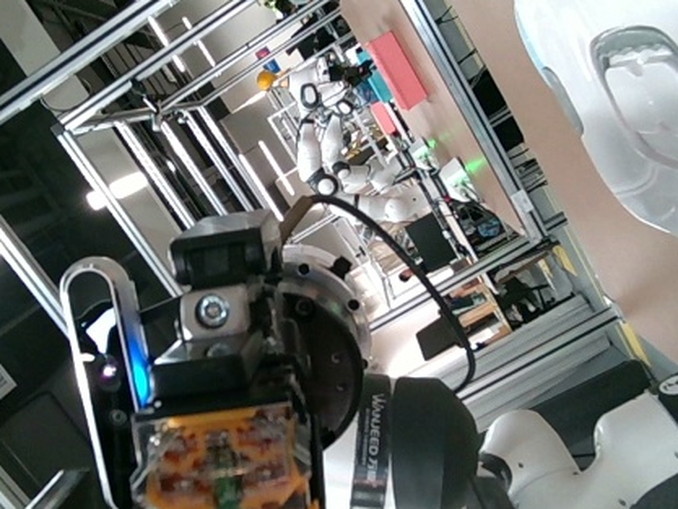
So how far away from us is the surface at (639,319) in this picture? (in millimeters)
In this image, the depth of the surface at (639,319) is roughly 1351 mm.
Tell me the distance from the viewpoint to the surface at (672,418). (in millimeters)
The camera is separated from the surface at (672,418) by 840 mm.
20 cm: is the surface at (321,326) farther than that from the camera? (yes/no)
yes
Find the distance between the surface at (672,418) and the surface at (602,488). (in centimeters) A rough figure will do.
The surface at (672,418) and the surface at (602,488) sit about 14 cm from each other.
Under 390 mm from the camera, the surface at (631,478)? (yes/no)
no
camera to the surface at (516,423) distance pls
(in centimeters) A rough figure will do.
In this image, the depth of the surface at (516,423) is roughly 90 cm.
